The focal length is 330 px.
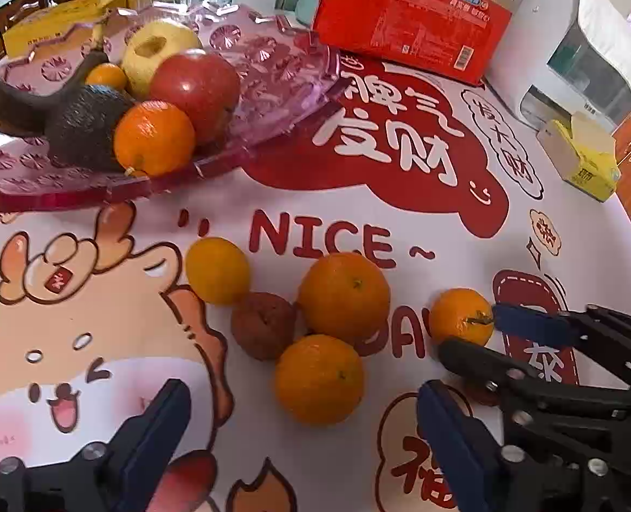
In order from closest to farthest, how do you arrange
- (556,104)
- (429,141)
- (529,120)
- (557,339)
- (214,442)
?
(214,442) → (557,339) → (429,141) → (556,104) → (529,120)

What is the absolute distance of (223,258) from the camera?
15.3 cm

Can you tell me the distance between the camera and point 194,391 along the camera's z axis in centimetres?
14.1

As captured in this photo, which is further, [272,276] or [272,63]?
[272,63]

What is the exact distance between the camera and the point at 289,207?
0.698ft

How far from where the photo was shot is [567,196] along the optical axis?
0.36 m

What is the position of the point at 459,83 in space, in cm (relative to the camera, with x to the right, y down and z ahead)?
(22.6, -27.7, 44.1)

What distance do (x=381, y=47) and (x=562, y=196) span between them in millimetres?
306

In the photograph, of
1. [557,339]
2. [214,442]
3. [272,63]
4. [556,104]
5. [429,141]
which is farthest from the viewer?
[556,104]

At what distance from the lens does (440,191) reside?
0.27 m

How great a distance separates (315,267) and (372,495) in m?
0.12

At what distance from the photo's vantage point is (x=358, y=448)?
145mm

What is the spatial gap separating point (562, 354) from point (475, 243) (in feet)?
0.41

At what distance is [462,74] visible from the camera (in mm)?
421

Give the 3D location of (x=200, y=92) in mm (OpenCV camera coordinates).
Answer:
(-64, -96, 168)

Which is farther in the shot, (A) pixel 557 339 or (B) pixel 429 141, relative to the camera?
(B) pixel 429 141

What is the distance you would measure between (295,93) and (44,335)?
215mm

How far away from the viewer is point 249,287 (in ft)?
0.53

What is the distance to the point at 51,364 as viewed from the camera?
0.12 metres

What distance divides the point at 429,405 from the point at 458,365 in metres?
0.06

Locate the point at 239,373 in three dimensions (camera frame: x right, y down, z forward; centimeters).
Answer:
(-3.7, 5.6, 15.1)

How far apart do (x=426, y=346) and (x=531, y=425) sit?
0.329ft
